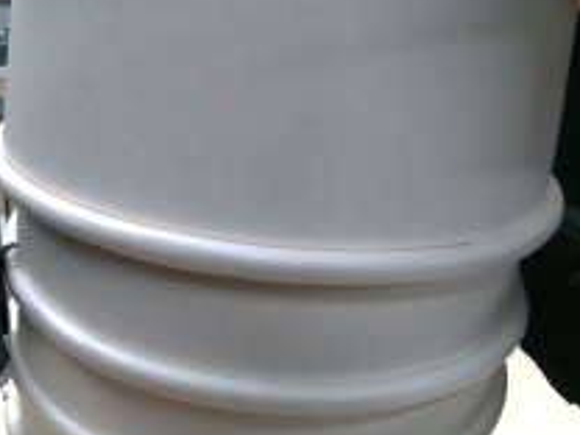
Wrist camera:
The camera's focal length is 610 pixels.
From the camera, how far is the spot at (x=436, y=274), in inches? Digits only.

2.4

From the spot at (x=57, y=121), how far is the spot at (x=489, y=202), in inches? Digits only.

1.7

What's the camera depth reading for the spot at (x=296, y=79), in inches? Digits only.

2.0

